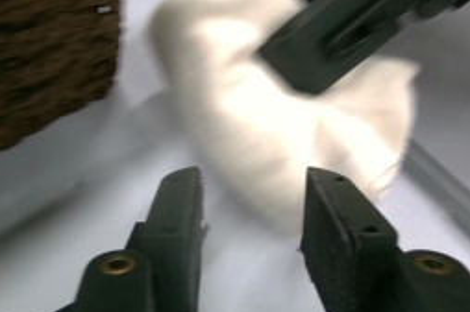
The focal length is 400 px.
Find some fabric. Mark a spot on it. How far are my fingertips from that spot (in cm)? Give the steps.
Where the fingertips would meet: at (249, 201), depth ≈ 11.4 cm
Fabric: at (271, 132), depth ≈ 11.5 cm
Forward = object depth - fingertip depth = 11.5 - 11.4 = 0.1 cm
Right of the fingertips ≈ 0.6 cm
Down from the fingertips ≈ -2.0 cm
Total distance = √(forward² + right² + down²) = √(0.1² + 0.6² + (-2.0)²) = 2.1 cm
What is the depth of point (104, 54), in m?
0.12
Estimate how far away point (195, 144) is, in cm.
14.6
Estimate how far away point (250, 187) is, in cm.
12.0
